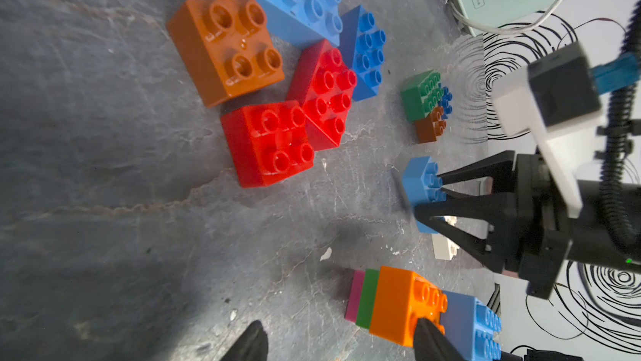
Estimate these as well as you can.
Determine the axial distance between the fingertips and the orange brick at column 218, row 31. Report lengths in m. Approximately 0.041 meters
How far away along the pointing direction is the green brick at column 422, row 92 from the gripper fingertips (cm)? Approximately 20.1 centimeters
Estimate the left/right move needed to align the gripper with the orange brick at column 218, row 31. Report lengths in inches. 1.7 inches left
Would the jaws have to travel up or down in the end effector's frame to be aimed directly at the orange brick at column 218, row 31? Up
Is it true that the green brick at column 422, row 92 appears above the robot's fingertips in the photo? Yes
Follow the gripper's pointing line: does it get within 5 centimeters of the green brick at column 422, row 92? No
